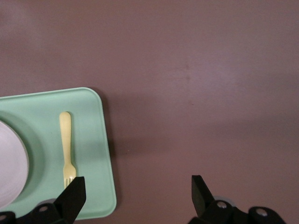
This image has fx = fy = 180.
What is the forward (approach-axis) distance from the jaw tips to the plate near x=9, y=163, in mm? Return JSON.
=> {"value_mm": 193}
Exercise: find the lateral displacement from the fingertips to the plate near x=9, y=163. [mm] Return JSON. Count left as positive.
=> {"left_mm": 271}
